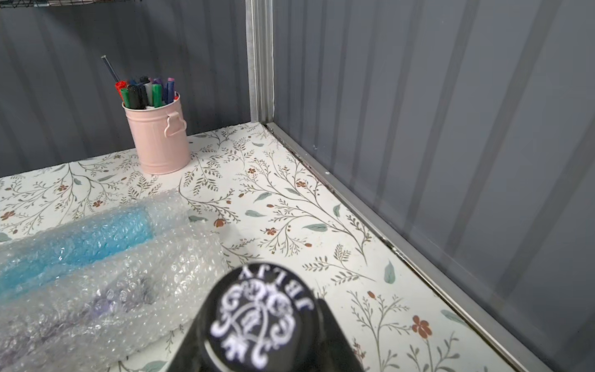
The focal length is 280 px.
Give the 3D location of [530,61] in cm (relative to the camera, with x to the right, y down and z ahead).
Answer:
(17.3, -8.8, 22.0)

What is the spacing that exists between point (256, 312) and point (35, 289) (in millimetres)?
279

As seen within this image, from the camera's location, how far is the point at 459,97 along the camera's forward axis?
27.2cm

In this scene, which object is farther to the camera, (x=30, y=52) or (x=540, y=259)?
(x=30, y=52)

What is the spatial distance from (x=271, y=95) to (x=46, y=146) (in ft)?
1.46

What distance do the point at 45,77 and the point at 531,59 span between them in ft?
2.10

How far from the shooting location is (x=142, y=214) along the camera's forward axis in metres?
0.31

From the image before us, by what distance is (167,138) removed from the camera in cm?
43.2

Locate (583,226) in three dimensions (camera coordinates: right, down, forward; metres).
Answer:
(0.203, 0.025, 0.226)

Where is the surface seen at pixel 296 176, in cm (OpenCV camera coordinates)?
(-0.5, -1.7, 48.0)

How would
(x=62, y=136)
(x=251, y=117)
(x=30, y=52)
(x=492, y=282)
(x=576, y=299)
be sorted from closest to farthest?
1. (x=576, y=299)
2. (x=492, y=282)
3. (x=30, y=52)
4. (x=62, y=136)
5. (x=251, y=117)

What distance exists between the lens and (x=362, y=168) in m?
0.42

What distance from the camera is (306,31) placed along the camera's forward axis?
1.470 feet

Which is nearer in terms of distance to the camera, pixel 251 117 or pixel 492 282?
pixel 492 282

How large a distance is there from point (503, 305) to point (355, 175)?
0.21 meters

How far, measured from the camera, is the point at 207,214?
39.6 centimetres

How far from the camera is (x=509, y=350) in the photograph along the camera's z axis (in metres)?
0.28

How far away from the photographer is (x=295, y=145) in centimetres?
55.4

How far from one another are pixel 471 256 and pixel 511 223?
0.185 ft

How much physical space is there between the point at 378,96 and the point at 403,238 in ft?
0.56

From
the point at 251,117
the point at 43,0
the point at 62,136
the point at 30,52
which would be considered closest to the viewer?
the point at 43,0

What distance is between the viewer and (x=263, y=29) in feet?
1.77
